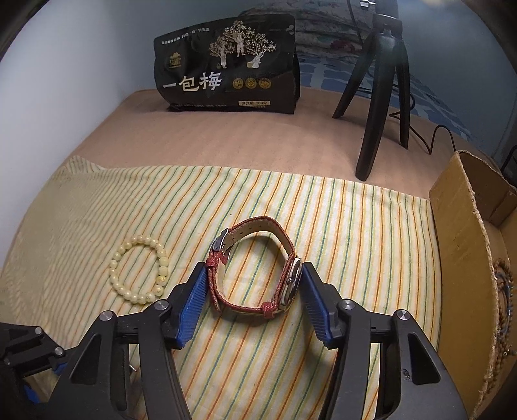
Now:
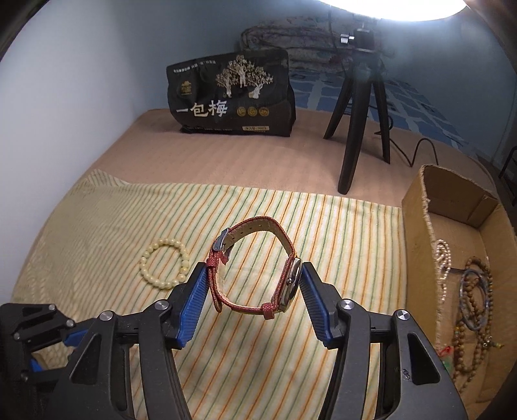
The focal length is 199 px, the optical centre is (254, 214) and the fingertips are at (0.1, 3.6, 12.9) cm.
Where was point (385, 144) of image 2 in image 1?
[405, 126]
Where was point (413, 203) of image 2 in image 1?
[450, 195]
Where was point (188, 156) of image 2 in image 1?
[174, 135]
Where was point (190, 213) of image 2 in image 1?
[171, 202]
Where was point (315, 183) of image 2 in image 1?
[330, 165]
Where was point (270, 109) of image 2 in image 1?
[272, 80]
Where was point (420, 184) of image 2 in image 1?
[461, 172]
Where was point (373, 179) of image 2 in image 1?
[395, 165]
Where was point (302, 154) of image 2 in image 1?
[310, 132]
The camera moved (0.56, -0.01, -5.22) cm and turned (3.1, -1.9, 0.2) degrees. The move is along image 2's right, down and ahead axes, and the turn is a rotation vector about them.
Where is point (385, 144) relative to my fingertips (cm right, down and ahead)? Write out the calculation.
In image 1: (405, 126)
Lens distortion: too large to triangulate
Depth: about 23.4 cm
Right of the camera: about 19.5 cm
Down from the camera: about -10.4 cm
Offset = (right, down, depth) - fingertips = (19.5, -10.4, 23.4) - (0.1, 3.6, 12.9) = (19.4, -14.0, 10.5) cm
Between the fingers? no
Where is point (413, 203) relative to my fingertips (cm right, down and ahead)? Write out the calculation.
In image 1: (450, 195)
Lens distortion: too large to triangulate
Depth: about 14.7 cm
Right of the camera: about 15.3 cm
Down from the camera: about -1.1 cm
Offset = (right, down, depth) - fingertips = (15.3, -1.1, 14.7) - (0.1, 3.6, 12.9) = (15.2, -4.7, 1.8) cm
Between the fingers? no
